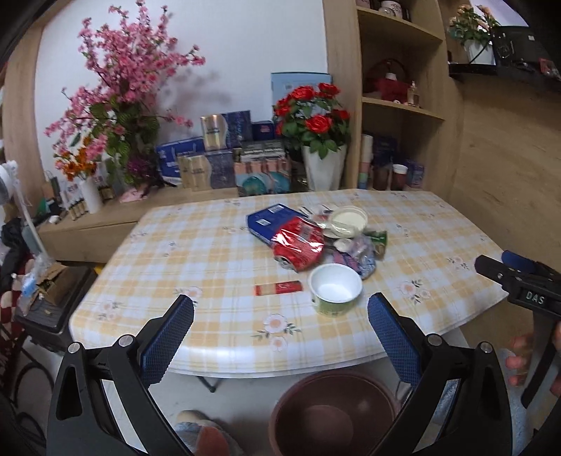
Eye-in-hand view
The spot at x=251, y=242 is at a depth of 52.5 centimeters.
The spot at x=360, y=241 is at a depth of 43.8 centimeters.
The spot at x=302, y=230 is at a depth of 42.9 centimeters.
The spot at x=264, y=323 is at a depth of 32.9 centimeters.
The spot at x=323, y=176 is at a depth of 77.5 centimeters.
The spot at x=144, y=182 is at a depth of 94.9 centimeters.
